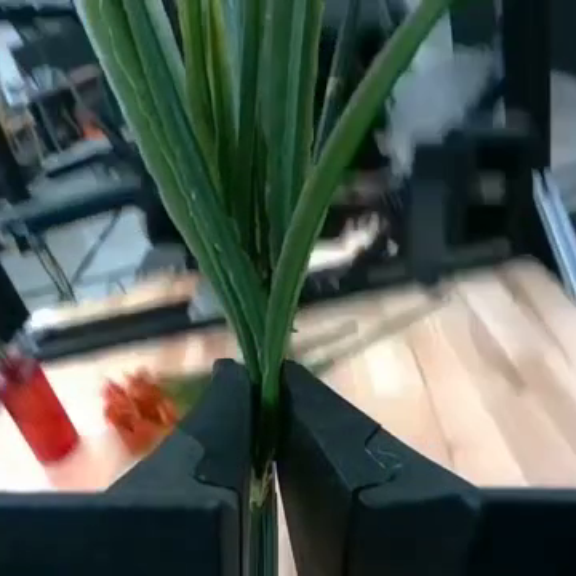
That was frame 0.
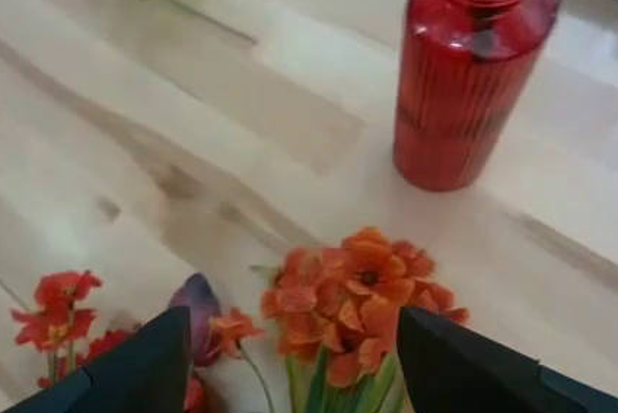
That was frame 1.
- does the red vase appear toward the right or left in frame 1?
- right
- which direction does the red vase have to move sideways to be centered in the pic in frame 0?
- right
